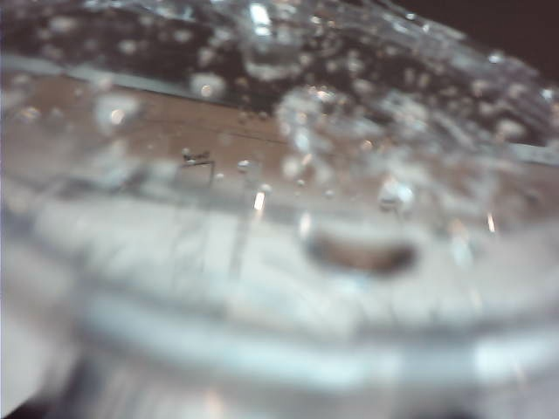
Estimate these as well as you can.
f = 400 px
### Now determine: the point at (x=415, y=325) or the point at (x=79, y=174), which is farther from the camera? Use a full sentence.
Between the point at (x=415, y=325) and the point at (x=79, y=174), the more distant from the lens is the point at (x=79, y=174).

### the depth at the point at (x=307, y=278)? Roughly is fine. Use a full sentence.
From the lens, the point at (x=307, y=278) is about 9 in away.

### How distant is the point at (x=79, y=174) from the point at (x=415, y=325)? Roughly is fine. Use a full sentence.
Measured point to point, the point at (x=415, y=325) and the point at (x=79, y=174) are 9 in apart.

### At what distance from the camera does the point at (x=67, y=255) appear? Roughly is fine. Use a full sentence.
From where the picture was taken, the point at (x=67, y=255) is about 8 in away.

